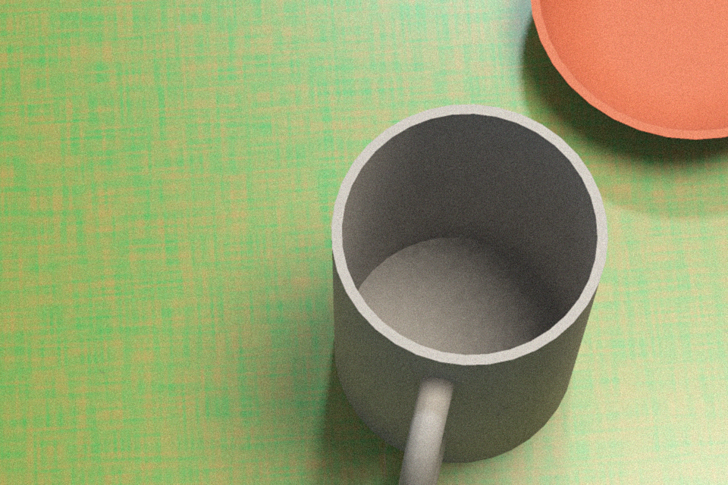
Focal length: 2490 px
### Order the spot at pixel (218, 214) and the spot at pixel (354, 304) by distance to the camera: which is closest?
The spot at pixel (354, 304)

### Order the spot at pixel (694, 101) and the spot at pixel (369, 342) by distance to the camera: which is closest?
The spot at pixel (369, 342)

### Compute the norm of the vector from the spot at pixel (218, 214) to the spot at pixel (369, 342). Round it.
5 inches

